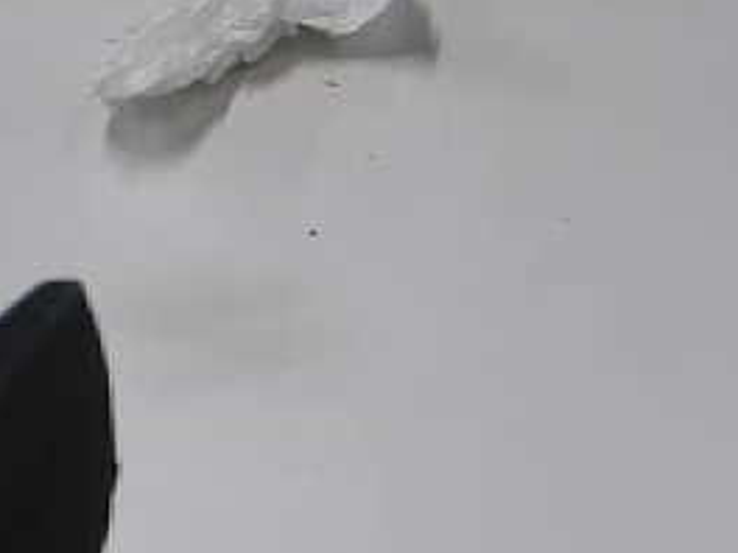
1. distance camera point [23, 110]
Roughly 42.2 centimetres
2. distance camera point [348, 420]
Roughly 36.0 centimetres
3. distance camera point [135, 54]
Roughly 40.2 centimetres
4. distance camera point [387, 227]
Roughly 39.0 centimetres
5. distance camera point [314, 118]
Roughly 41.4 centimetres
